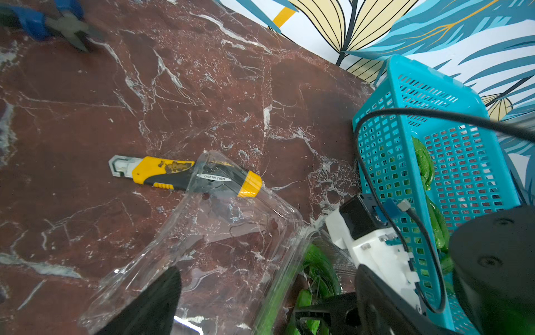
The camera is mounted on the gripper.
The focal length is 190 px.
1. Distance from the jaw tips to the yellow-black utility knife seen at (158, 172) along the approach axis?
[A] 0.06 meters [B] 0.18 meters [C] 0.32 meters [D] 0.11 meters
D
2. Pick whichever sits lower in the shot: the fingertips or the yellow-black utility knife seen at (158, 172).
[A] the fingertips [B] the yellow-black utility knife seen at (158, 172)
A
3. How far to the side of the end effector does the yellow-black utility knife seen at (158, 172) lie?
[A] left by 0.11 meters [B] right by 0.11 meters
A
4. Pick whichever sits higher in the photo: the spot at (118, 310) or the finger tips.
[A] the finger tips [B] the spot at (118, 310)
A
